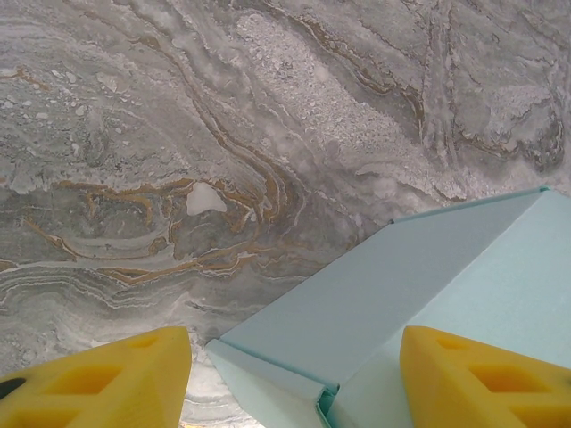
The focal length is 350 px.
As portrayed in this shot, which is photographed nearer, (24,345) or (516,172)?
(24,345)

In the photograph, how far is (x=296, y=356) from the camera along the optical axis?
4.77 inches

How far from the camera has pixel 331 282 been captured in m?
0.184

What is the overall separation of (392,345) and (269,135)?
148 millimetres

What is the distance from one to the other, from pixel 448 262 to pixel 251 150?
4.89 inches

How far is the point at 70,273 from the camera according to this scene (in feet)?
0.501

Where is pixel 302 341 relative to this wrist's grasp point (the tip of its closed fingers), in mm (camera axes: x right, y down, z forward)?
(3, 12, 37)

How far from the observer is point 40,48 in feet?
0.534

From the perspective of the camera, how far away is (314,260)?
0.215 meters

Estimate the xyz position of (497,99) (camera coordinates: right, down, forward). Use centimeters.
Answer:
(21.3, -11.8, 35.6)

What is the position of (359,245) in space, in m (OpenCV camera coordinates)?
(0.046, 0.020, 0.231)

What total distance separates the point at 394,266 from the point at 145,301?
0.118 metres

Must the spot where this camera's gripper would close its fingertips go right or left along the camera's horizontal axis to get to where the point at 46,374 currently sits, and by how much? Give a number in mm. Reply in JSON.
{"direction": "left", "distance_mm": 47}

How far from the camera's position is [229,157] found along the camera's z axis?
200 mm

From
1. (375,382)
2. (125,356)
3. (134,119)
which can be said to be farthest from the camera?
(134,119)

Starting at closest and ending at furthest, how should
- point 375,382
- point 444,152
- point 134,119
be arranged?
point 375,382 → point 134,119 → point 444,152

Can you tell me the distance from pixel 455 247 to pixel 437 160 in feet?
0.529

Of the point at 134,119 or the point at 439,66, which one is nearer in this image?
the point at 134,119

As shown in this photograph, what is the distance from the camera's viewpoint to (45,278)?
0.148 meters

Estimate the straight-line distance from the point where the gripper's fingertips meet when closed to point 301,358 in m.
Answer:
0.028

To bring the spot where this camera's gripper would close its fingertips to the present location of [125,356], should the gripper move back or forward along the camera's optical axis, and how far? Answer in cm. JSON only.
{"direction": "back", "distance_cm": 2.0}

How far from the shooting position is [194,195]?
0.186m

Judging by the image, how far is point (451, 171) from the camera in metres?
0.297

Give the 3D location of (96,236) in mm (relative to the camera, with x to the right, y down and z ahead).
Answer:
(-89, 10, 160)

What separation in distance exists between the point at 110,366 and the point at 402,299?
95mm

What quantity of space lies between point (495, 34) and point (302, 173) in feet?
1.043

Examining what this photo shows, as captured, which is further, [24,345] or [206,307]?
[206,307]
